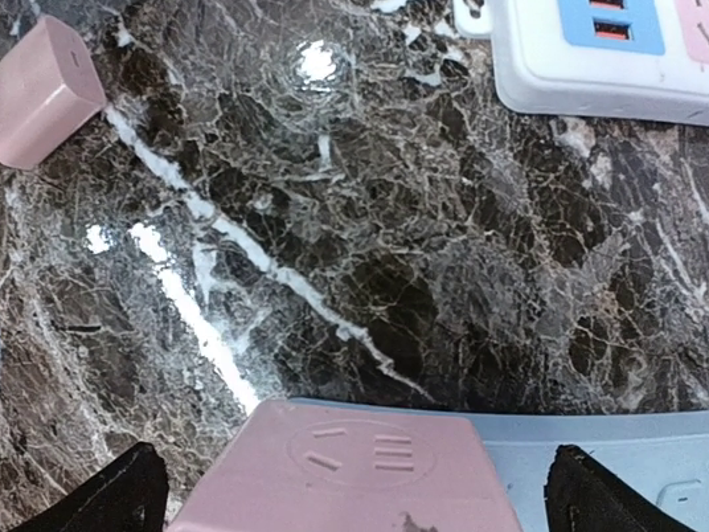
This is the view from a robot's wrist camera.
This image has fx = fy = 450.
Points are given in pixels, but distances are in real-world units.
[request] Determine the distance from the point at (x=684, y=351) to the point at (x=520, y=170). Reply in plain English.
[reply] As the crow flies, the point at (x=684, y=351) to the point at (x=520, y=170) is 3.6 inches.
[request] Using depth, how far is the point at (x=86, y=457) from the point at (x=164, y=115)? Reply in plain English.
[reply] A straight line from the point at (x=86, y=457) to the point at (x=164, y=115) would be 5.6 inches long.
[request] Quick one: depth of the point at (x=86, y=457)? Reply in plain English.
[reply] The distance between the camera and the point at (x=86, y=457) comes out to 6.2 inches.
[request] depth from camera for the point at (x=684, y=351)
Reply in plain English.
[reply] The distance from the camera to the point at (x=684, y=351) is 5.2 inches.
